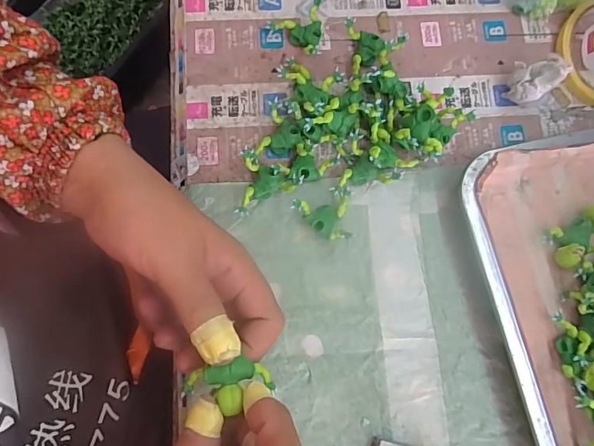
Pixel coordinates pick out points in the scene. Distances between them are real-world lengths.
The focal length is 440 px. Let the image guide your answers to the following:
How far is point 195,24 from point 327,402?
315 mm

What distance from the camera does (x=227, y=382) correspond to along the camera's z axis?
0.766 feet

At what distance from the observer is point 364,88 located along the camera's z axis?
34.8 centimetres

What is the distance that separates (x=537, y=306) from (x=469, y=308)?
0.051 m

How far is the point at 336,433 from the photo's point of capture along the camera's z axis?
305mm

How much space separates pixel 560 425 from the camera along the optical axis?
31.0 centimetres

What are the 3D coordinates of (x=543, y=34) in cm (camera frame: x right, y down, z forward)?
(20.9, -15.9, 37.2)

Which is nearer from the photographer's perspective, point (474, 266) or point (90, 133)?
point (90, 133)

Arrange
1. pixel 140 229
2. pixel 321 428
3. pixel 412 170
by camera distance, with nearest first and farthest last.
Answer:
1. pixel 140 229
2. pixel 321 428
3. pixel 412 170

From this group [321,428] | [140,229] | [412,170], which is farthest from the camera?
[412,170]

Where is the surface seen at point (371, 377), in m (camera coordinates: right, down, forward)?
(0.053, 0.109, 0.313)

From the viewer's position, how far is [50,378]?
276 mm

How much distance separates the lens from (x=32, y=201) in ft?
0.890

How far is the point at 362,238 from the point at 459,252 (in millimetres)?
73

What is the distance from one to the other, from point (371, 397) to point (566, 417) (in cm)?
13.8

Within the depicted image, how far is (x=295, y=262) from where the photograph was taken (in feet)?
1.071

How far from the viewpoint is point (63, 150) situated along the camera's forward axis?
0.240m

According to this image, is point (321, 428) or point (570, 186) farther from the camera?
point (570, 186)

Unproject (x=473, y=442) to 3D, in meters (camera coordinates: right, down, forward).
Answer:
(0.122, 0.152, 0.308)

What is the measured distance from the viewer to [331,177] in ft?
1.114

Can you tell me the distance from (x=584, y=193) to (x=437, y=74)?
0.486ft

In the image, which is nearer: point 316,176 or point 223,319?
point 223,319

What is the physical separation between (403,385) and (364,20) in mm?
291
